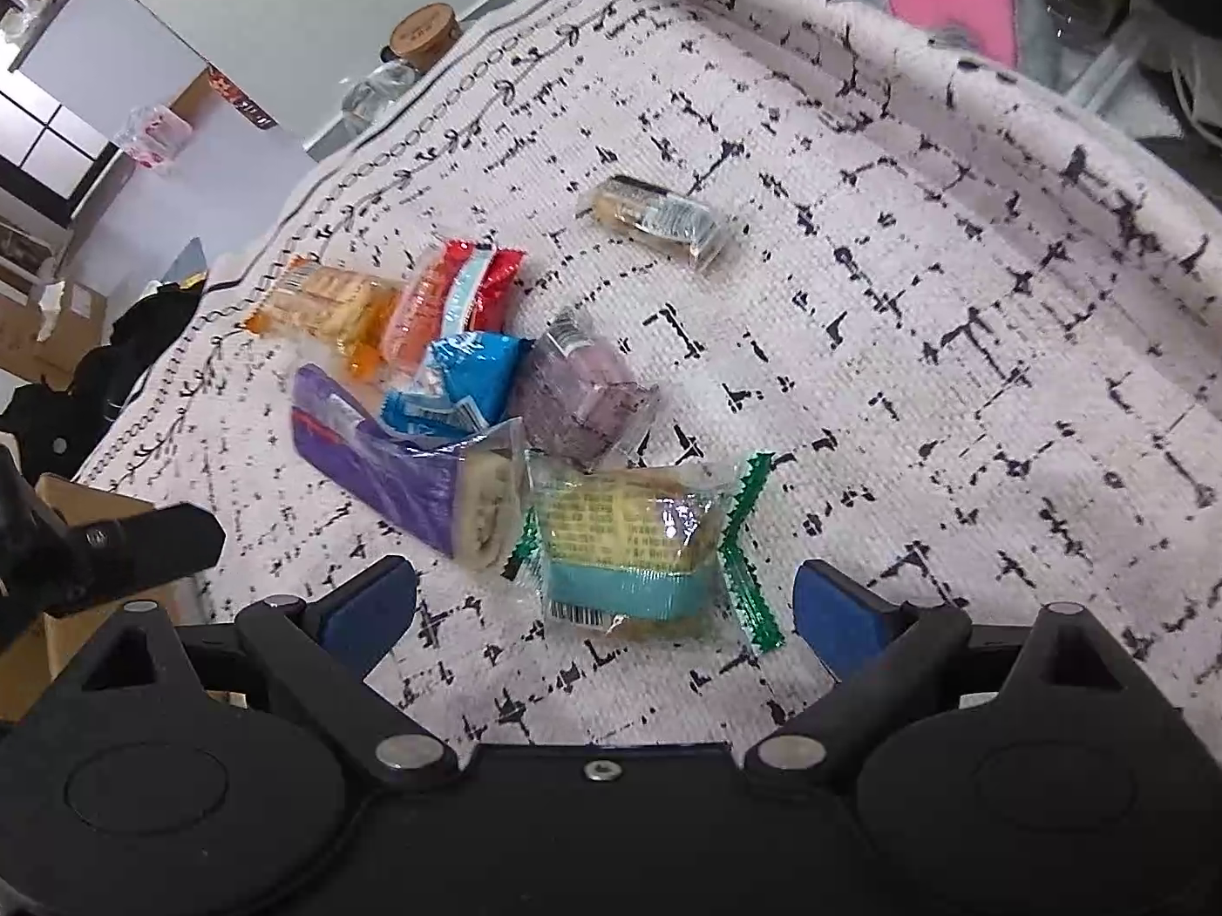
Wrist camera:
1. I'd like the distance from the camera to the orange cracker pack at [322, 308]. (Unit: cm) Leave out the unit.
26.7
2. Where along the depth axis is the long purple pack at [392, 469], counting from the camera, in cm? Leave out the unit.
20.9
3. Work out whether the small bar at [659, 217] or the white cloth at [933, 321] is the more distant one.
small bar
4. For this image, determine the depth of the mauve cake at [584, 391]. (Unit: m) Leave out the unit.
0.194
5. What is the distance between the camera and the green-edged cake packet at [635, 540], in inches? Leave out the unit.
6.7
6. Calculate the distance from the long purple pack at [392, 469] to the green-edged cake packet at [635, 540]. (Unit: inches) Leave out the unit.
3.5
